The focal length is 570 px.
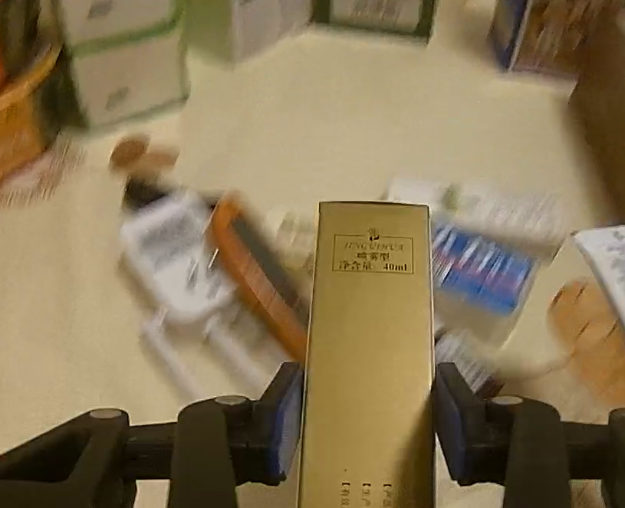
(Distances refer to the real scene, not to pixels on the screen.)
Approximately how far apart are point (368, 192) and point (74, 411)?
259 millimetres

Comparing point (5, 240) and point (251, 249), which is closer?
point (251, 249)

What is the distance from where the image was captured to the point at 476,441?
101 mm

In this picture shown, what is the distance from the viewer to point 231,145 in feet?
1.510

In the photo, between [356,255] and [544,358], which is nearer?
[356,255]

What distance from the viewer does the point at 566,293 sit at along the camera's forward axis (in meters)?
0.367

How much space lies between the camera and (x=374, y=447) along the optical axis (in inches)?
5.41

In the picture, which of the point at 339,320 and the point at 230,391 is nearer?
the point at 339,320

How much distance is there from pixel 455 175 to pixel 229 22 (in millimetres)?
255

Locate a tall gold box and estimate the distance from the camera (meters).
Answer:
(372, 331), 0.154 meters

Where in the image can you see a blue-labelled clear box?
(481, 271)

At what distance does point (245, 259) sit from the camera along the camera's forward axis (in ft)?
1.048

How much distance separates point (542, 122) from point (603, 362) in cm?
25.9

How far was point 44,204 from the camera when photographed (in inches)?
16.21

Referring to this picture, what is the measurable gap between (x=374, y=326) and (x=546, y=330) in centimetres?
23.8

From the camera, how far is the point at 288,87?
515 millimetres

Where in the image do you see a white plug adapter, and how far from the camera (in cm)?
(172, 254), 34.0 cm

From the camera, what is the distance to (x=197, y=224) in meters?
0.355

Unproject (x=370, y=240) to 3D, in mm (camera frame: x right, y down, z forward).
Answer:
(17, -4, 168)

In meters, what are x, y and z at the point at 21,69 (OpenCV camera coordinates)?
(-0.227, -0.138, 0.384)
